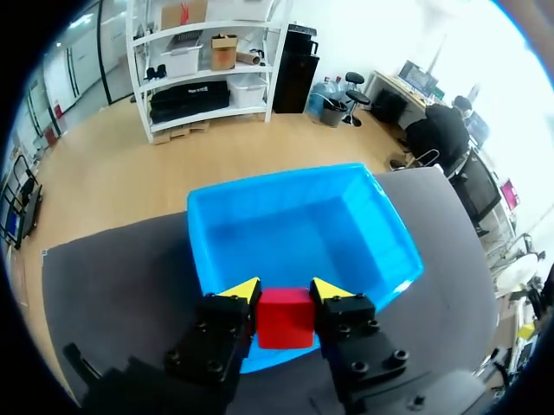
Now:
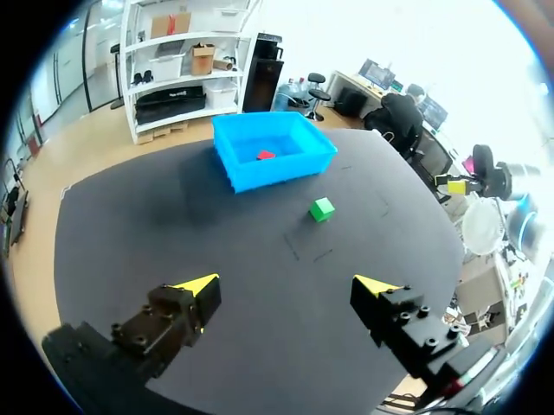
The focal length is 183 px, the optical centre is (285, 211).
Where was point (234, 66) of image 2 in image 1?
[261, 60]
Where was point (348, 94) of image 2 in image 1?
[387, 97]
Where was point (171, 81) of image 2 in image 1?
[188, 77]
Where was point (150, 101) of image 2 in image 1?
[166, 98]
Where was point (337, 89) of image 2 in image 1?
[375, 91]
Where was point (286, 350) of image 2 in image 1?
out of view
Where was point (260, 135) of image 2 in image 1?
[291, 205]
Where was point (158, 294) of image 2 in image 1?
on the gripper
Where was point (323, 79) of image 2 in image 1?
[361, 80]
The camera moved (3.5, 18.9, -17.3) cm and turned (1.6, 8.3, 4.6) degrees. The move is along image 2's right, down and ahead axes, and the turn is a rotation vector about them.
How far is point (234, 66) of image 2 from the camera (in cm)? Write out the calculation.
Same point in image 1: (261, 60)
Lens distortion: too large to triangulate
Depth by eye ≈ 126.4 cm
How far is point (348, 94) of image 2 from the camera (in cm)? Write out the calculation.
Same point in image 1: (387, 97)
Lens distortion: too large to triangulate
Depth by eye ≈ 223.8 cm
